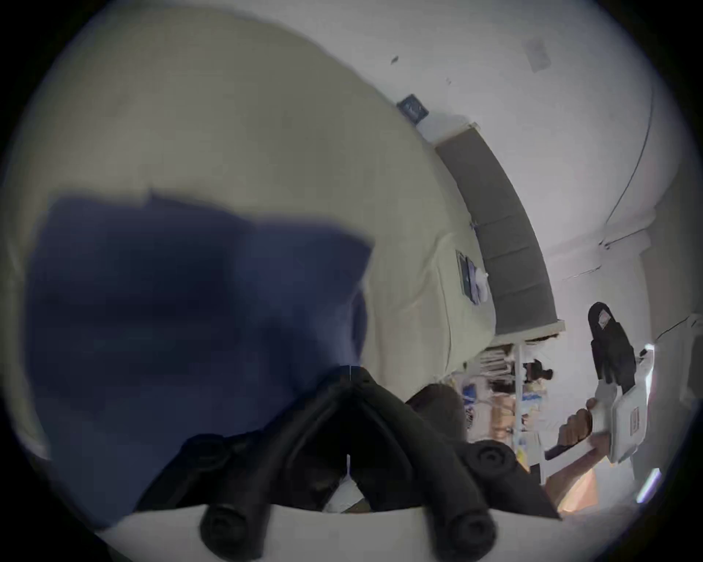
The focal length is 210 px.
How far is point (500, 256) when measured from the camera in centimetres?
73.4

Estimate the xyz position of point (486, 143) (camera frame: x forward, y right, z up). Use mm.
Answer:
(803, 724, 747)

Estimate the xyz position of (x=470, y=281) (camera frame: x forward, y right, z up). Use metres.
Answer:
(0.546, 0.345, 0.000)

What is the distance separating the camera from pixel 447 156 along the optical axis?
0.951 m

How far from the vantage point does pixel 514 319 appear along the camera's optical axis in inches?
26.41

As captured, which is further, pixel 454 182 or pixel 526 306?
pixel 454 182

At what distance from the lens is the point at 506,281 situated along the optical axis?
2.325 feet

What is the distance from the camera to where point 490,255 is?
0.763 meters

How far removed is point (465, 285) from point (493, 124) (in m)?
1.211

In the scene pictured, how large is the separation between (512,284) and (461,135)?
0.887 m

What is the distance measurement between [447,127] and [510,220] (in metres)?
0.710

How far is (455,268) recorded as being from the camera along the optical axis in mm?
462

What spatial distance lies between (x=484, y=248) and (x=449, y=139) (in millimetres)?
715

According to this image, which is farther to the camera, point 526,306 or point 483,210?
point 483,210

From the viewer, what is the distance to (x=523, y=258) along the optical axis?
26.25 inches

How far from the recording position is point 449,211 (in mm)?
563

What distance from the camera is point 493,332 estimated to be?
71.1cm

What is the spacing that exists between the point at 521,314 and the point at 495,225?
39.7cm

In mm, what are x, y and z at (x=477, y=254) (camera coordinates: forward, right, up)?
(717, 490, 108)

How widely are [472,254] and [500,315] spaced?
12.29 inches
